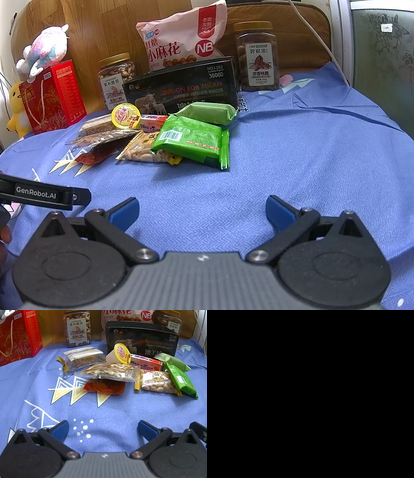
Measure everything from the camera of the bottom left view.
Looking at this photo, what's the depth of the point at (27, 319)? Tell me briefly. Approximately 22.9 cm.
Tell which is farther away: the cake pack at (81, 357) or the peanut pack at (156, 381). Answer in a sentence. The farther one is the cake pack.
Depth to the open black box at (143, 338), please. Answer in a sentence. It's 23.6 cm away.
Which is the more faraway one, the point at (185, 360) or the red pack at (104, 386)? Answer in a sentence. The point at (185, 360) is further.
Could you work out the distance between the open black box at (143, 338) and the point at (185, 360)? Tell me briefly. About 16.3 cm apart.
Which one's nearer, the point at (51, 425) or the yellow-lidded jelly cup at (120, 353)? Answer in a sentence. The point at (51, 425) is closer.
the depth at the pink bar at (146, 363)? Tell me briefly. Roughly 21.5 cm from the viewpoint.
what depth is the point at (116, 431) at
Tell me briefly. About 13.7 cm from the camera.
